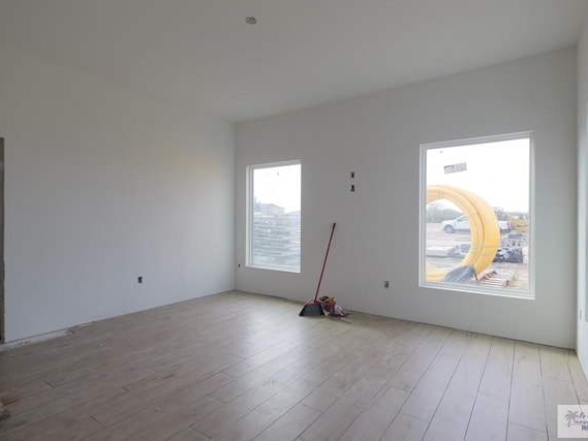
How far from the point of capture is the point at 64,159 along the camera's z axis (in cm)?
400

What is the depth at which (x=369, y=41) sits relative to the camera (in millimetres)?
3236

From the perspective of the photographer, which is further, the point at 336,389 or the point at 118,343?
the point at 118,343

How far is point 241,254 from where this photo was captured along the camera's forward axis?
6.09 m

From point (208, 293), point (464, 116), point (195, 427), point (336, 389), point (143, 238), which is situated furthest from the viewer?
point (208, 293)

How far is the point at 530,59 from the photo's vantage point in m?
3.43

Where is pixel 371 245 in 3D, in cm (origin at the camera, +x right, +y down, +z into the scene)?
(106, 34, 454)

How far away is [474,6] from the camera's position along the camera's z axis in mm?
2688

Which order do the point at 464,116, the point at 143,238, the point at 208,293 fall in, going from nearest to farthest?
the point at 464,116
the point at 143,238
the point at 208,293

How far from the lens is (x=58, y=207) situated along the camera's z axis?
3954 millimetres

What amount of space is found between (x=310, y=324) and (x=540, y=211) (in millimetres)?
2817

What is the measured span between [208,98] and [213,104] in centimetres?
27

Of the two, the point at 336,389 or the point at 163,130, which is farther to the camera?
the point at 163,130

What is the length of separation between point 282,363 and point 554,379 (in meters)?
2.24

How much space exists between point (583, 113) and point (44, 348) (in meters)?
5.52

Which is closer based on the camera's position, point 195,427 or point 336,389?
point 195,427

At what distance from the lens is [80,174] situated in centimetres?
414

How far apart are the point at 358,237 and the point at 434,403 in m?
2.56

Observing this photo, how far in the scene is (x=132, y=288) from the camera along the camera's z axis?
469 cm

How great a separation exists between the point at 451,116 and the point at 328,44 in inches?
67.4

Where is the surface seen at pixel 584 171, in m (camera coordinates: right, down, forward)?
(2.47, -0.41, 2.79)

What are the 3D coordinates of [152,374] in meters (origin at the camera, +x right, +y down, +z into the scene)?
(-1.18, 1.29, 2.84)

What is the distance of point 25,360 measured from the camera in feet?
10.3
